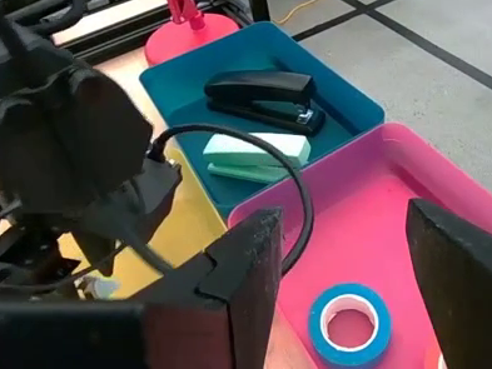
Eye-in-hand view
From the camera's view, does putting your hand on the right side of the black stapler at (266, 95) and pushing move the black stapler toward the blue tape roll?
a: yes
b: no
b

If the blue tape roll is ranked as less distant from the camera than the black stapler, is that ranking wrong or correct?
a: wrong
b: correct
b

Would the black stapler need a longer hook than the blue tape roll to pull it in to the camera?
a: yes
b: no
a

If the blue tape roll were pushed sideways until it fit snugly against the black stapler, which way would it travel in the photo, left or right?
a: right
b: left
b

Cropping in from just one edge, from which edge, bottom or top, would the blue tape roll survive longer than the black stapler?
a: top
b: bottom
a

Viewing this photo on a small screen that starts at the top and scrolls down, which of the black stapler or the blue tape roll comes into view last?
a: the blue tape roll
b: the black stapler
a

